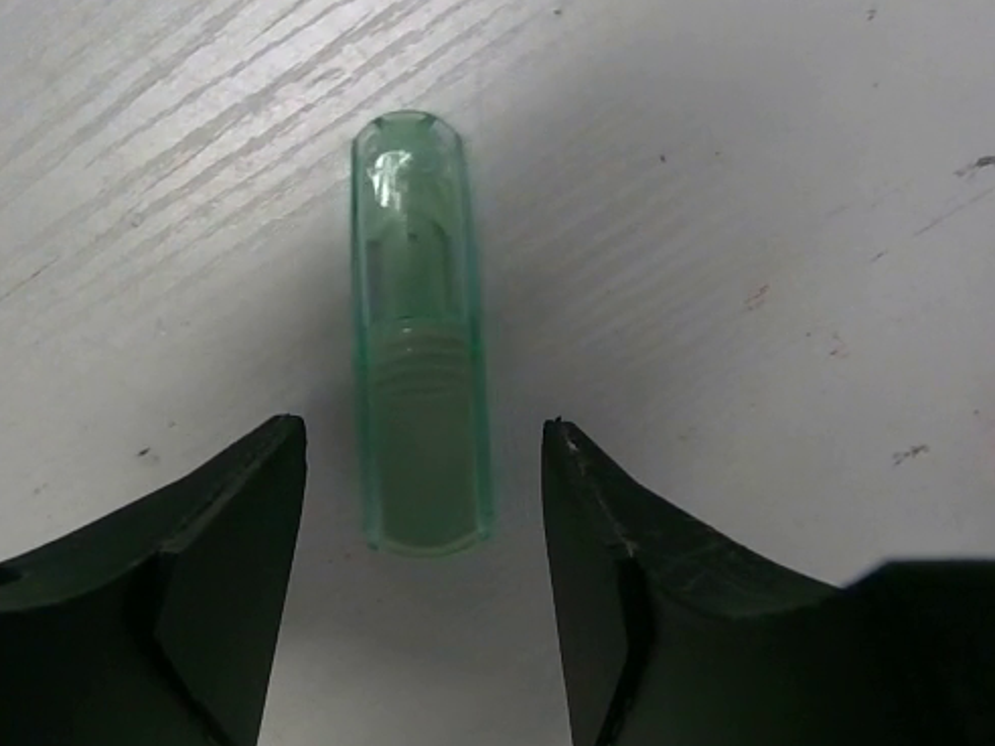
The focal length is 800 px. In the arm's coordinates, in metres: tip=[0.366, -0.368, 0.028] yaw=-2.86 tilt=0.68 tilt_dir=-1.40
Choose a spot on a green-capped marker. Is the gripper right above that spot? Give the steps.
Green-capped marker: at (420, 374)
Going straight down, the gripper lands at: (419, 427)
Gap right in the image: about 0.000 m
Gap up in the image: about 0.010 m
Image right, in the arm's axes = (cos(yaw), sin(yaw)) = (cos(-2.86), sin(-2.86)) = (-0.961, -0.278)
Image up, in the arm's axes = (-sin(yaw), cos(yaw)) = (0.278, -0.961)
Move = gap right * image right + gap up * image up = 0.000 * (-0.961, -0.278) + 0.010 * (0.278, -0.961) = (0.003, -0.010) m
Goal = tip + move = (0.366, -0.368) + (0.003, -0.010) = (0.369, -0.378) m
Distance to move = sqrt(0.003^2 + (-0.010)^2) = 0.010 m
Lined up (within 0.02 m)? 0.010 < 0.02, so yes
